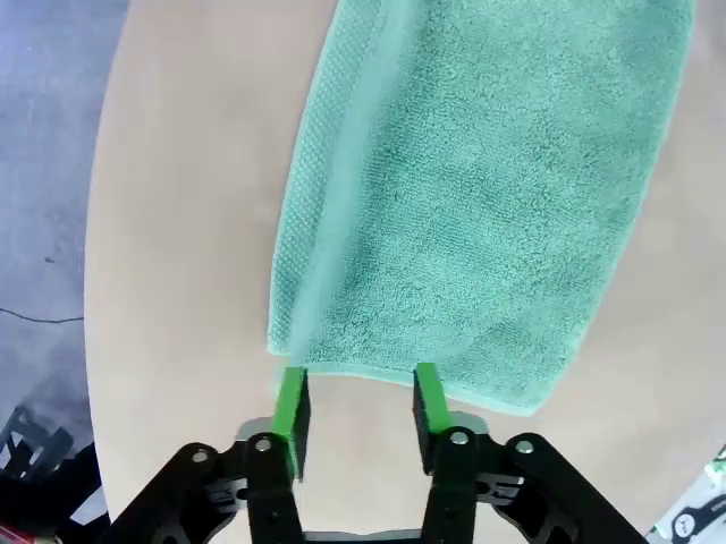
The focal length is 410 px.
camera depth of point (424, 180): 0.178 m
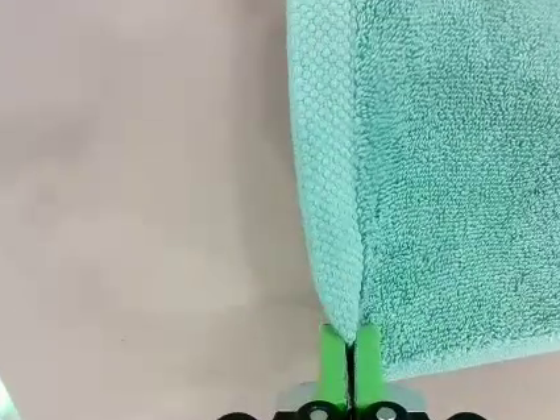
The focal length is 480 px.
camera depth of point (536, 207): 0.149 m
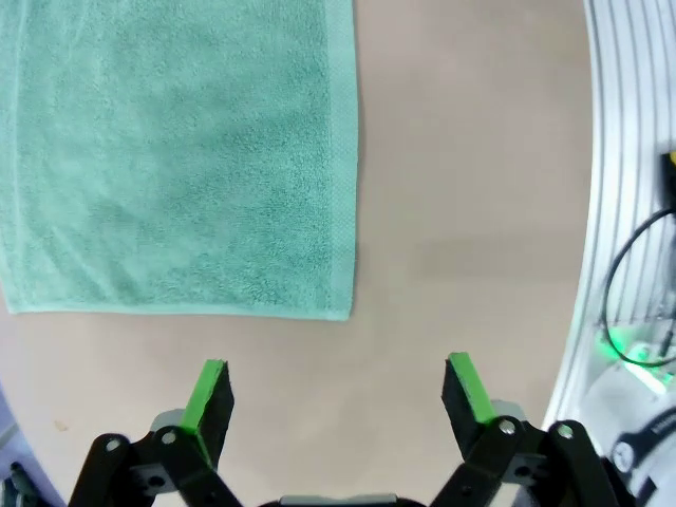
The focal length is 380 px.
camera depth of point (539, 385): 0.271 m
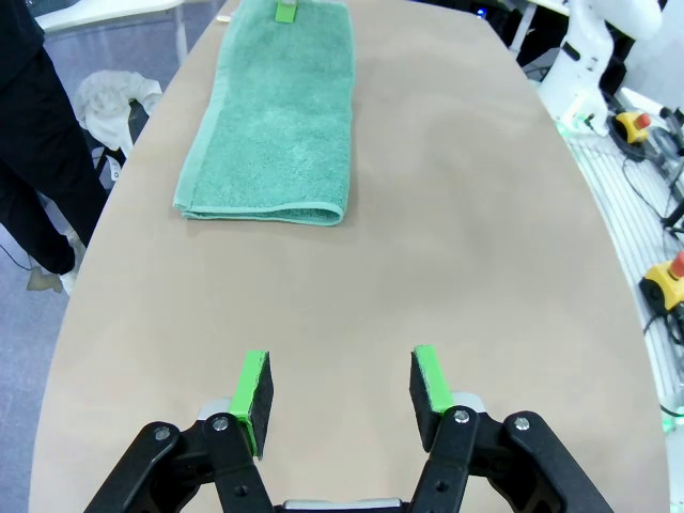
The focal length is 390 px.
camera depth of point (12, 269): 1.214 m
